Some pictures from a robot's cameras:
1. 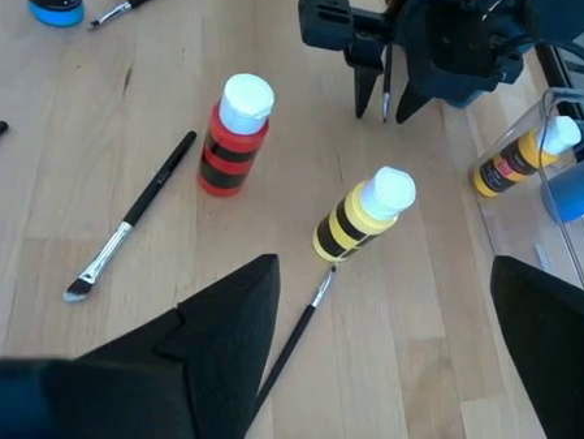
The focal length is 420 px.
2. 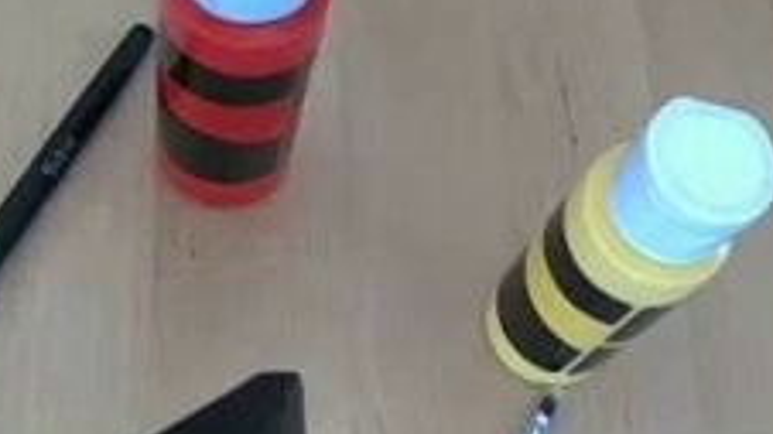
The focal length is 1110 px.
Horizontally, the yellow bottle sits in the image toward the right.
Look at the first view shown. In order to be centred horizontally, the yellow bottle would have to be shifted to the left.
